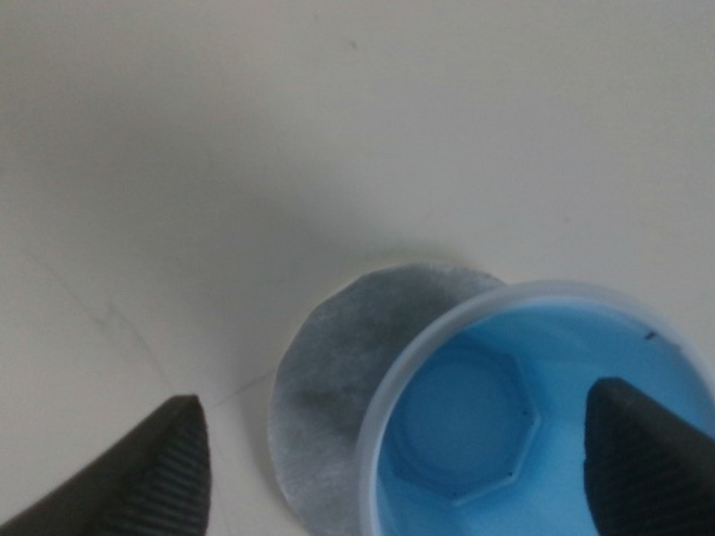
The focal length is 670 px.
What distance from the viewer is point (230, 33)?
19.7 cm

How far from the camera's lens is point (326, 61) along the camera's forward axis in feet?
0.65

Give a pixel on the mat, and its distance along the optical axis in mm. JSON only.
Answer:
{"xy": [344, 358], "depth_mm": 190}

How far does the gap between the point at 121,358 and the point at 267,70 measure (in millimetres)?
91

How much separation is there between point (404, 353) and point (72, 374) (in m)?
0.09

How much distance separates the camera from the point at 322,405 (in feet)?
0.62

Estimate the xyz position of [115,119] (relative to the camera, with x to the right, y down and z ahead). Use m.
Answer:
(-0.067, -0.041, 0.193)

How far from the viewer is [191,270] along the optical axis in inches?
7.57

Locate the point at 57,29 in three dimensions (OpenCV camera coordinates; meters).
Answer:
(-0.083, -0.066, 0.192)

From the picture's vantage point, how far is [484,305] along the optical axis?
0.620ft

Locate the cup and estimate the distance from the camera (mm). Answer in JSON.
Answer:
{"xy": [502, 432], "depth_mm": 195}

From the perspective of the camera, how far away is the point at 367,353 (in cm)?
19.1

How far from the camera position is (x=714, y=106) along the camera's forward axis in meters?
0.21

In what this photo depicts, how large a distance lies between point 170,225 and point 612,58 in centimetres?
14.3

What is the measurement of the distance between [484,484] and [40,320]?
0.434 ft

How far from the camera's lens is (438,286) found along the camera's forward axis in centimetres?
19.4
